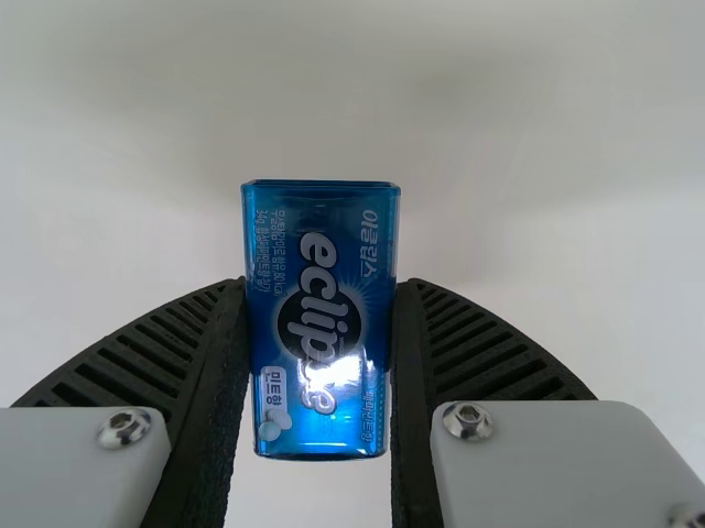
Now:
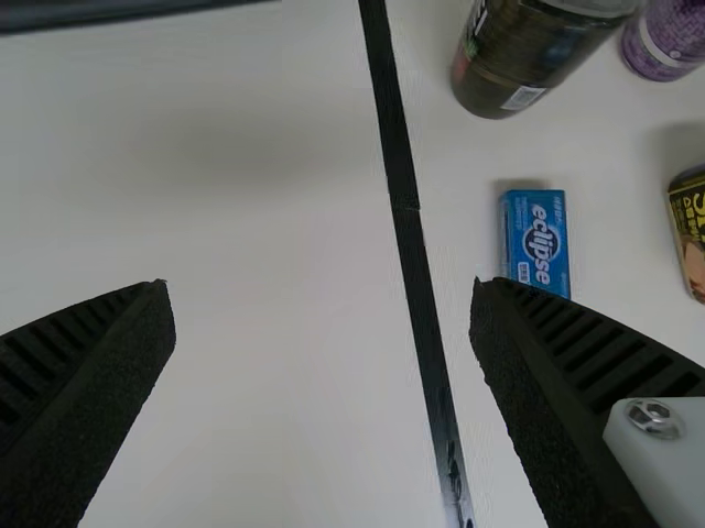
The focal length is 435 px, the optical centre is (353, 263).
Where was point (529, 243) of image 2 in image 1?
moved
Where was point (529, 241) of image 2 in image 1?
moved
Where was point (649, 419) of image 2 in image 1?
on the gripper
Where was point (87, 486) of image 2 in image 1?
on the gripper
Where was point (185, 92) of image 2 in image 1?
out of view
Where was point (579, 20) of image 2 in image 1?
out of view
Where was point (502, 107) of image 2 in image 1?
out of view
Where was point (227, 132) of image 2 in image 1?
out of view
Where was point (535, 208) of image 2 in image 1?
moved
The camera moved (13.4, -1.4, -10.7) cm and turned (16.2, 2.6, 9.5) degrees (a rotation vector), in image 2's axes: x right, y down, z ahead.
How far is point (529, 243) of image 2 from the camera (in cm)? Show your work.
Same point in image 1: it moved, so can't triangulate
Estimated depth ≈ 27.6 cm
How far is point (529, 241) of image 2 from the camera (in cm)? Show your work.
Same point in image 1: it moved, so can't triangulate
Estimated depth ≈ 27.6 cm
